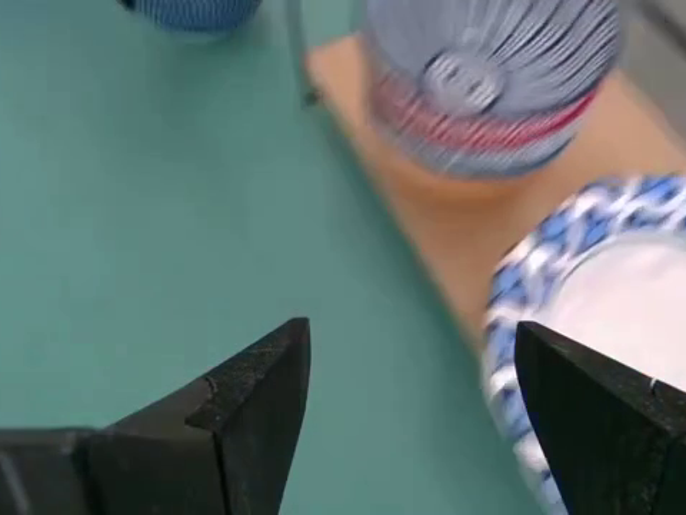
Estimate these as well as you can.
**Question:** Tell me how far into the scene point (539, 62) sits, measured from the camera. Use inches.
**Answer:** 9.2 in from the camera.

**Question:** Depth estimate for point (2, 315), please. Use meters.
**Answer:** It's about 0.322 m away.

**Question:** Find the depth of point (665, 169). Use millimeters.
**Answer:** It's about 293 mm away.

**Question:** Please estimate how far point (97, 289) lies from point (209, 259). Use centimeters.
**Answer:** About 7.7 cm apart.

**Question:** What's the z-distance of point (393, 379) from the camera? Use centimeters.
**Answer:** Approximately 29.1 cm.

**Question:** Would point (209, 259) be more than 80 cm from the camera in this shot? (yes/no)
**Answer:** No

